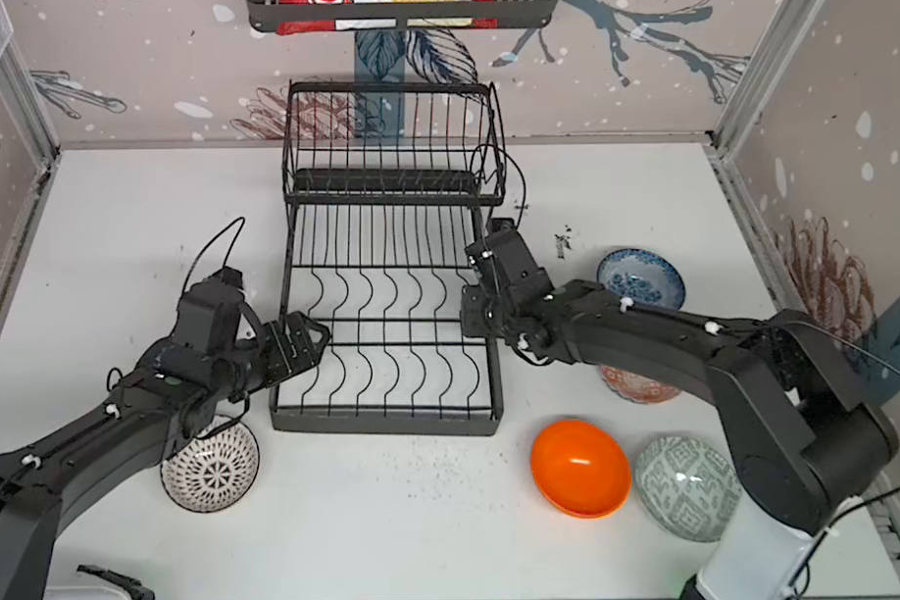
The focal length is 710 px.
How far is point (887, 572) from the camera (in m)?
0.803
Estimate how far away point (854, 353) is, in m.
0.978
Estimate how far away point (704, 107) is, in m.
1.247
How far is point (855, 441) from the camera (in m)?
0.492
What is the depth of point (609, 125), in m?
1.286
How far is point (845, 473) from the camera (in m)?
0.483
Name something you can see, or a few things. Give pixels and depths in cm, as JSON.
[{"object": "orange plastic bowl", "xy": [578, 468], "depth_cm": 86.3}]
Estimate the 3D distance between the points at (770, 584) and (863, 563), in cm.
34.6
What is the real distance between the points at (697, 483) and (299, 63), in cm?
82.4
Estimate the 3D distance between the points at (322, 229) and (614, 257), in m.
0.432
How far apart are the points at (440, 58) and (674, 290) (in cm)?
50.9
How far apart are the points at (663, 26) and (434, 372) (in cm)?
66.2
